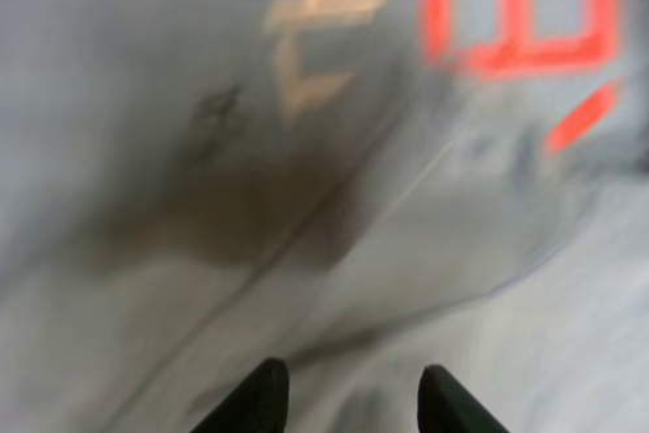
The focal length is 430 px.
The planar move that aligns the end effector with the orange letters at 521,45 is 5.0cm to the right and 6.6cm up.
